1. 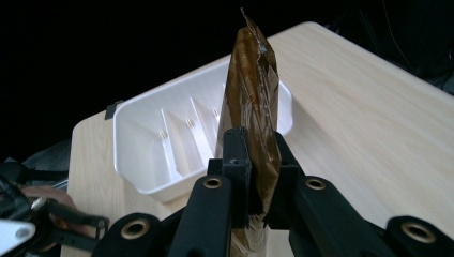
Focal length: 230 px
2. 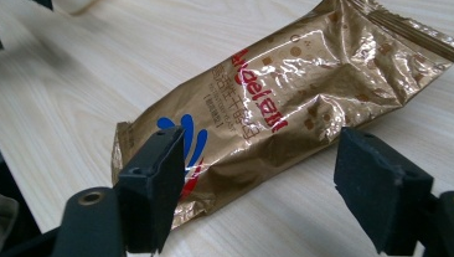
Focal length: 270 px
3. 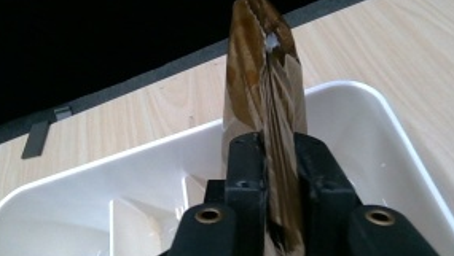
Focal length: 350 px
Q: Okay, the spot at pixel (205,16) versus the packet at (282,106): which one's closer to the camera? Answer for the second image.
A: the packet at (282,106)
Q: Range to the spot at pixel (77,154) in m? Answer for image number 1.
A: 0.441 metres
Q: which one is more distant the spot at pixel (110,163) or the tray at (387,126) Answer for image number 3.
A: the spot at pixel (110,163)
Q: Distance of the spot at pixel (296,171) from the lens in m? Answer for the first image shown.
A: 0.075 metres
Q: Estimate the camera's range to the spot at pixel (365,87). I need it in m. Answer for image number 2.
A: 0.133 metres
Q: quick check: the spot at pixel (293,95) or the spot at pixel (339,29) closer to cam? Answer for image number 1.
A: the spot at pixel (293,95)
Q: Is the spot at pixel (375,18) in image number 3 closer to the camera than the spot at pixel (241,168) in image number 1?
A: nope
